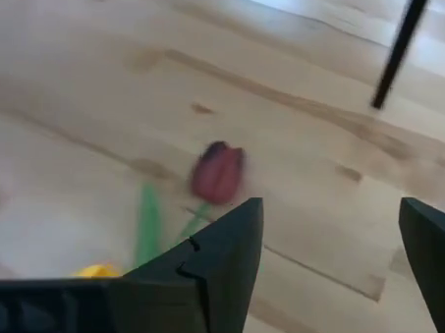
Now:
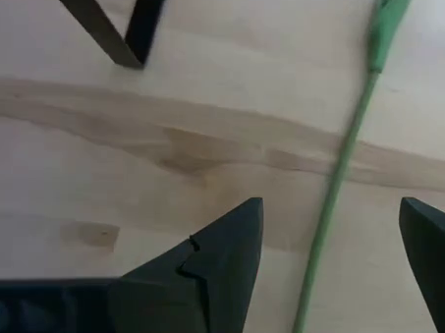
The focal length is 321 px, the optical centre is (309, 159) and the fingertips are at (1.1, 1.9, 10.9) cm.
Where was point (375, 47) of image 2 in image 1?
out of view
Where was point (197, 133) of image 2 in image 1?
[403, 140]
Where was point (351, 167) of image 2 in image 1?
out of view
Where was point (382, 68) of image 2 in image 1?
out of view
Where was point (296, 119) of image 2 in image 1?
out of view
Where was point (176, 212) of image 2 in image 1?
[389, 175]
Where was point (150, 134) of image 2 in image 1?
[381, 137]
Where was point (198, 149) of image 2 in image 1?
[402, 148]
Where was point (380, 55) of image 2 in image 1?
out of view
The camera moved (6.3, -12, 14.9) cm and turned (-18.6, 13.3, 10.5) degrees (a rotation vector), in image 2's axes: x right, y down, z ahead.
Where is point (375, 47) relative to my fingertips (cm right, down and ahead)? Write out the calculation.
In image 1: out of view, so can't triangulate
Depth ≈ 18.4 cm
Right of the camera = (x − centre x) × depth / focal length = (375 − 309) × 18.4 / 321 = 3.8 cm
Down from the camera = (y − centre y) × depth / focal length = (47 − 159) × 18.4 / 321 = -6.4 cm
Offset = (right, down, depth) − fingertips = (3.8, -6.4, 18.4) − (1.1, 1.9, 10.9) = (2.7, -8.3, 7.5) cm
Is that point where the fingertips would close? no
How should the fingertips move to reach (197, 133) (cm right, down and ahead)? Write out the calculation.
In image 1: (403, 140)
Lens distortion: small
Without the rotation = (403, 140) rotated by (18.6, -13.3, -10.5) degrees = (315, 21)
Parallax in x = 315 − 197 = 118 px
Pixels from centre = 315 − 309 = 6 px
Depth = (focal length × move right − pixels from centre × move ahead) / parallax = (321 × 6.3 − 6 × 14.9) / 118 = (2022.3 − 89.4) / 118 = 1932.9 / 118 = 16.4 cm
Right of the camera = (x − centre x) × depth / focal length = (197 − 309) × 16.4 / 321 = -5.7 cm
Down from the camera = (y − centre y) × depth / focal length = (133 − 159) × 16.4 / 321 = -1.3 cm
Offset = (right, down, depth) − fingertips = (-5.7, -1.3, 16.4) − (1.1, 1.9, 10.9) = (-6.8, -3.2, 5.5) cm
Is that point where the fingertips would close? no
